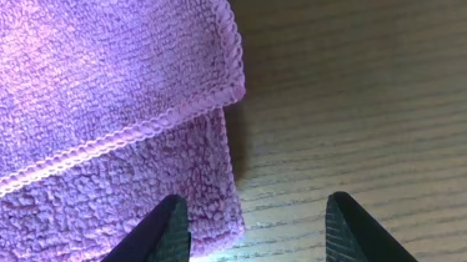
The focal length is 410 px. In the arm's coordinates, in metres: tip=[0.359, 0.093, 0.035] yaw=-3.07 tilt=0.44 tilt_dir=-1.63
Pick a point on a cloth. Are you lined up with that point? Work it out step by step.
Cloth: pixel (49, 51)
Where the gripper would land: (244, 176)
Offset right in the picture ≈ -0.059 m
Offset up in the picture ≈ 0.042 m
Picture right, in the arm's axes = (cos(yaw), sin(yaw)) = (cos(-3.07), sin(-3.07)) = (-0.997, -0.072)
Picture up, in the arm's axes = (-sin(yaw), cos(yaw)) = (0.072, -0.997)
Move = offset right × picture right + offset up × picture up = -0.059 × (-0.997, -0.072) + 0.042 × (0.072, -0.997) = (0.062, -0.038) m
Goal = tip + move = (0.359, 0.093) + (0.062, -0.038) = (0.421, 0.055) m
Length of the move = √(0.062² + (-0.038)²) = 0.073 m
Lined up (within 0.02 m)? 0.073 ≥ 0.02, so no
